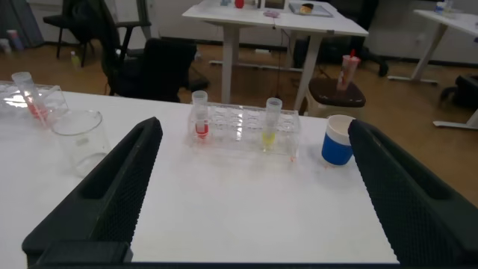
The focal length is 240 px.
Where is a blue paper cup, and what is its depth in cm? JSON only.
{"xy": [337, 148], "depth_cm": 48.4}
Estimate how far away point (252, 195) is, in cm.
44.7
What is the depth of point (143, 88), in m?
1.200
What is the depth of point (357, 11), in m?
2.701
